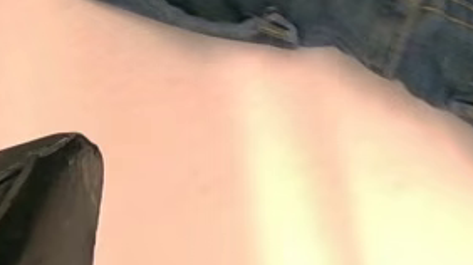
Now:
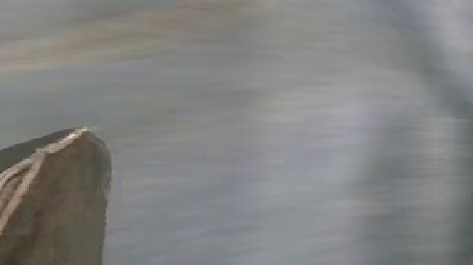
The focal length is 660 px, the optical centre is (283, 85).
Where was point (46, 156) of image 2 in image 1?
on the gripper
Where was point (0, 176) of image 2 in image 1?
on the gripper
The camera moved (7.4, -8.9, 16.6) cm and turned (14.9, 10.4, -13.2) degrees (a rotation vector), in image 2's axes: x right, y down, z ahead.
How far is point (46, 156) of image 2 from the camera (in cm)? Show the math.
Match in image 1: it moves with the camera, so can't triangulate
Estimated depth: about 7.8 cm
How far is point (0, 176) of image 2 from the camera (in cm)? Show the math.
Match in image 1: it moves with the camera, so can't triangulate
Estimated depth: about 7.3 cm
